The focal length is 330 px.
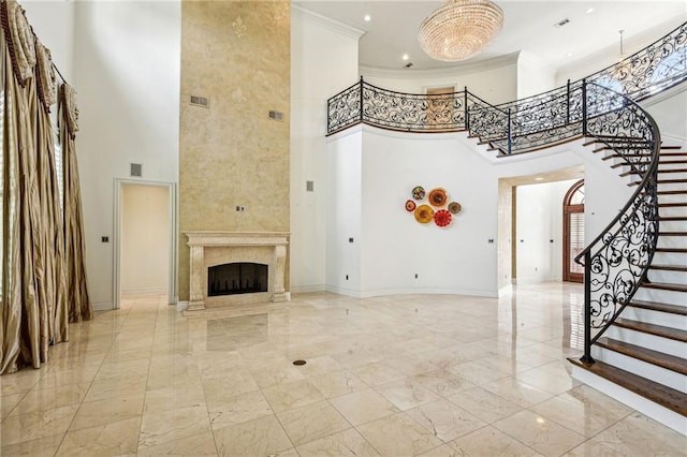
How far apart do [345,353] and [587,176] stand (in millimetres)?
5448

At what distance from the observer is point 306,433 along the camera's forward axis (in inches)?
89.8

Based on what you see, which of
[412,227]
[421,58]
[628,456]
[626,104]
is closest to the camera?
[628,456]

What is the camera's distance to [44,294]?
3.64m

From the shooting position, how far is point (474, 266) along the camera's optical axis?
763 cm

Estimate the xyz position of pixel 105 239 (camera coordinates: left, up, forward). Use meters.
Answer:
(4.41, -0.21, 6.09)

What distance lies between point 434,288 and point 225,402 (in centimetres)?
604

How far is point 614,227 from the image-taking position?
5.43m

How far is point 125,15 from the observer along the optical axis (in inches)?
245

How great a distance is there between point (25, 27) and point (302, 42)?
573cm

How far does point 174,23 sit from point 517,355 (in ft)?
27.3

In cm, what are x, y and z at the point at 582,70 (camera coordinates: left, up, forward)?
(-717, 475, 984)

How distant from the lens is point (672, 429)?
232 centimetres

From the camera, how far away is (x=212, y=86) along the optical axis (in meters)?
6.28

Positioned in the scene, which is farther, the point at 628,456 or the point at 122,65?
the point at 122,65

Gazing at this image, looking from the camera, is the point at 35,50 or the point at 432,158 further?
the point at 432,158

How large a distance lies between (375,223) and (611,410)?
5280 mm

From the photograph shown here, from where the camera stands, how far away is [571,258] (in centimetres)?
1014

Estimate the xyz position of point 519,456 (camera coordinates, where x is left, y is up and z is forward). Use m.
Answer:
(-1.09, -1.42, 2.04)

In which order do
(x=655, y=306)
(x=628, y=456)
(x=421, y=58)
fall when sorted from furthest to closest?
(x=421, y=58) > (x=655, y=306) > (x=628, y=456)

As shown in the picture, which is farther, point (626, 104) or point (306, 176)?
point (306, 176)

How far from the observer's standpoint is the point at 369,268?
7371 millimetres

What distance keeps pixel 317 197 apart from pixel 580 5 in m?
7.61
